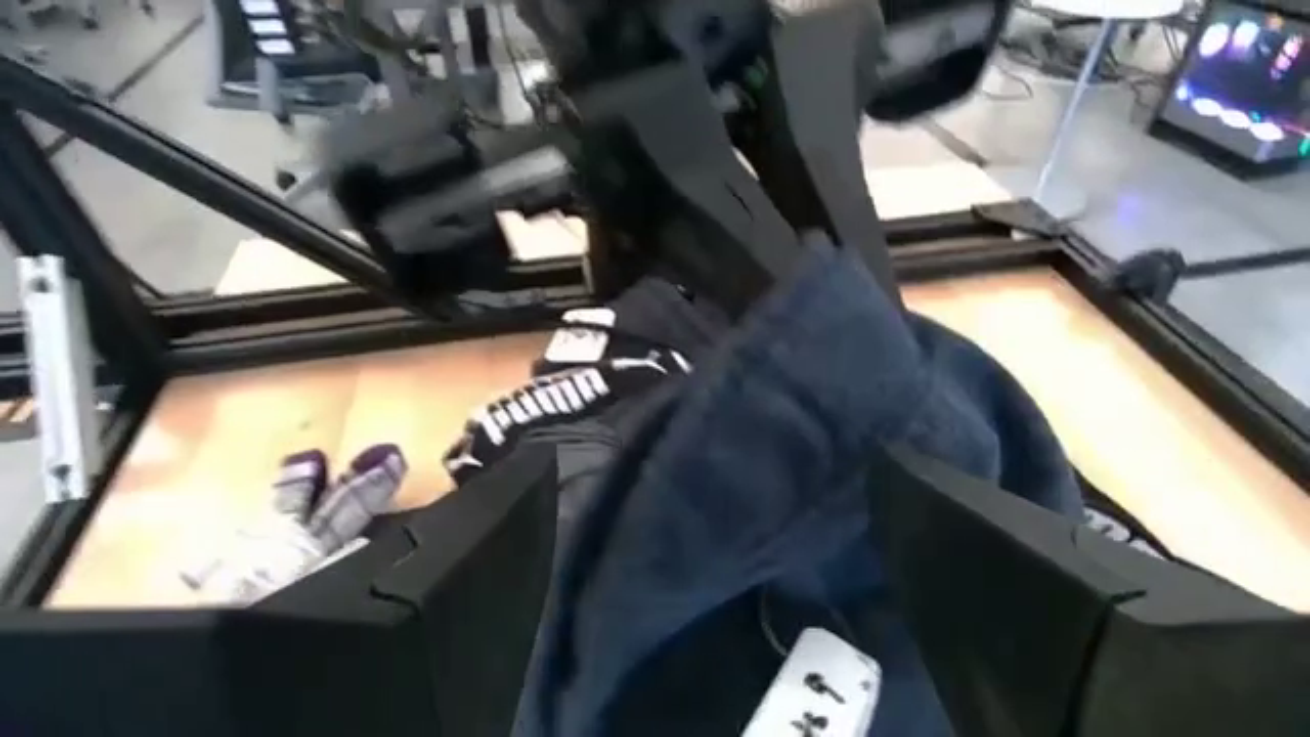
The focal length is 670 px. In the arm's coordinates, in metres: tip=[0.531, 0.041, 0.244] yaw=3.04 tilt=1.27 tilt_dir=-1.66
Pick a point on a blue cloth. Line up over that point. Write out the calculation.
Blue cloth: at (725, 514)
Spot straight below the gripper: (718, 578)
Gap right in the image ≈ 0.002 m
Gap up in the image ≈ 0.007 m
Image right, in the arm's axes = (cos(yaw), sin(yaw)) = (cos(3.04), sin(3.04)) = (-0.995, 0.101)
Image up, in the arm's axes = (-sin(yaw), cos(yaw)) = (-0.101, -0.995)
Move = gap right × image right + gap up × image up = 0.002 × (-0.995, 0.101) + 0.007 × (-0.101, -0.995) = (-0.003, -0.007) m
Goal = tip + move = (0.531, 0.041) + (-0.003, -0.007) = (0.528, 0.034) m
Length of the move = √((-0.003)² + (-0.007)²) = 0.008 m
Lined up before moving (within 0.02 m)? 0.008 < 0.02, so yes
